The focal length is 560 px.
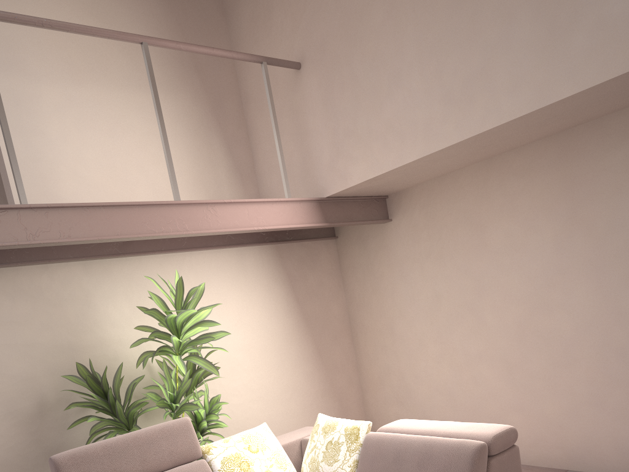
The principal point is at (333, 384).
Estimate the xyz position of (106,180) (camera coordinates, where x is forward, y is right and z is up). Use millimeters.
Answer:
(3963, -1614, 1455)

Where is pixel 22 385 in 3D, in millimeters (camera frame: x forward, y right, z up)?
(3530, -1971, -1)

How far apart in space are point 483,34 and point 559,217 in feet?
3.93

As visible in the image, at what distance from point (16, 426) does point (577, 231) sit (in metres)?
3.75

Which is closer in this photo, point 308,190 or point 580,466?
point 580,466

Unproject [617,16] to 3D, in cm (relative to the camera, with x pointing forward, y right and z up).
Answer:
(251, 128, 166)

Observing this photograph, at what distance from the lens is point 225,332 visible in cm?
361

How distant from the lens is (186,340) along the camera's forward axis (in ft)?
12.5

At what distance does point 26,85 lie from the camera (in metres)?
3.64

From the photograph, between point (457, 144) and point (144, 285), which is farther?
point (144, 285)

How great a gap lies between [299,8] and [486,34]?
1.64m

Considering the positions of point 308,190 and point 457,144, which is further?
point 308,190

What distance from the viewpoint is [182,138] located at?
434 cm

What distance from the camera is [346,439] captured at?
3.24 m

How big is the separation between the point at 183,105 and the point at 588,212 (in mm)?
3095

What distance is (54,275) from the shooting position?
12.0 ft

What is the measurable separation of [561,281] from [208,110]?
10.00 feet

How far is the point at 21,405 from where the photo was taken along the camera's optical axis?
353cm

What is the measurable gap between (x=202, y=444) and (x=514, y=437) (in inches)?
92.1

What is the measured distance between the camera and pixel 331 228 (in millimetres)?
5157

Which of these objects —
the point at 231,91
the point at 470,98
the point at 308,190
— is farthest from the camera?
the point at 231,91

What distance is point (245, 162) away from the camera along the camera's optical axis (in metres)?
4.70

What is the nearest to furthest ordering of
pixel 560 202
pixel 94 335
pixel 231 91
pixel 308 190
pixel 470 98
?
1. pixel 470 98
2. pixel 560 202
3. pixel 94 335
4. pixel 308 190
5. pixel 231 91
